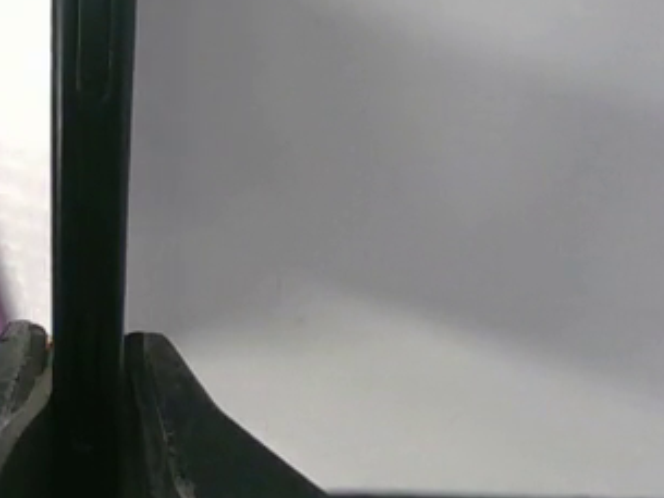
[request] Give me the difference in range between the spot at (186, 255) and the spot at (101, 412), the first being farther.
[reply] 7.2 cm.
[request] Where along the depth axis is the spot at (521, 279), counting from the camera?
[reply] 17.4 cm.
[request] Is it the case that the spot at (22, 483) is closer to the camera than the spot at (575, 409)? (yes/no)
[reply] Yes.
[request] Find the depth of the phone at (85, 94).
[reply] 8.9 cm.
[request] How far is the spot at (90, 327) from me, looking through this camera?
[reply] 9.9 cm.
